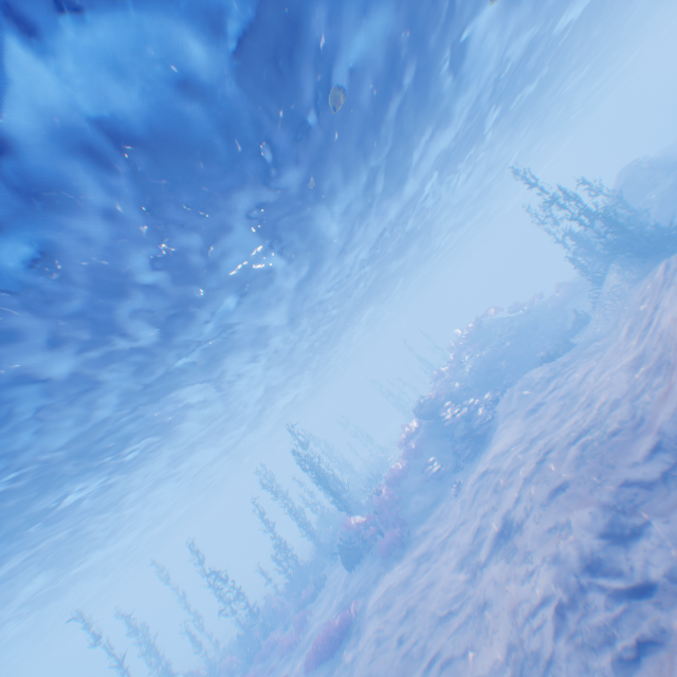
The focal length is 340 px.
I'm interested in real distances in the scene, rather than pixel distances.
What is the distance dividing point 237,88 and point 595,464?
456 inches

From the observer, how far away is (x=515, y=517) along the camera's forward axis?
8.79 metres

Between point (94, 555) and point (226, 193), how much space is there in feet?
115

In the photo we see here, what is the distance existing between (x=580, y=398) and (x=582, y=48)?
1079 inches

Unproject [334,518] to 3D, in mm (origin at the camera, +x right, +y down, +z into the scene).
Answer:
(-323, 15718, 29500)

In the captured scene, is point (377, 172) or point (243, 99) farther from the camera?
point (377, 172)

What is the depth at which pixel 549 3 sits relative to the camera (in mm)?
15555

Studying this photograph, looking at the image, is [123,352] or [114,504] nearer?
[123,352]

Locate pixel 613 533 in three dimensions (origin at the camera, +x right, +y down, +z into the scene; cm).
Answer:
(496, 353, 612)

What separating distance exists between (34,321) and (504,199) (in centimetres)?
5461

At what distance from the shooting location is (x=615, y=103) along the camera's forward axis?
59.8 metres

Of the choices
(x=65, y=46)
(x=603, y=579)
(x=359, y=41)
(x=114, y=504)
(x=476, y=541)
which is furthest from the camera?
(x=114, y=504)

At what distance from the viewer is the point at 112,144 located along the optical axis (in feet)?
22.1

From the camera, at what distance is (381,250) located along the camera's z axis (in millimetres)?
24438

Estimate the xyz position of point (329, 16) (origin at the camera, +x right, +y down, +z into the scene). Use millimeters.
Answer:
(-215, -7702, 8094)

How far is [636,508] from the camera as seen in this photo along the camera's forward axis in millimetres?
6035

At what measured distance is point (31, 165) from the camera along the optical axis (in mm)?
6039

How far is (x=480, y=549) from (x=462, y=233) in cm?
4170

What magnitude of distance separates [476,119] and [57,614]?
5846 cm

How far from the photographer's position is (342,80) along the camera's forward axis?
32.4ft

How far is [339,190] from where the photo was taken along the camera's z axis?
46.8 ft

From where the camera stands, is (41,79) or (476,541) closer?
(41,79)

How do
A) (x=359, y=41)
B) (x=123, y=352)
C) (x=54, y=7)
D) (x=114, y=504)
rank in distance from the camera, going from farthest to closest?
1. (x=114, y=504)
2. (x=123, y=352)
3. (x=359, y=41)
4. (x=54, y=7)
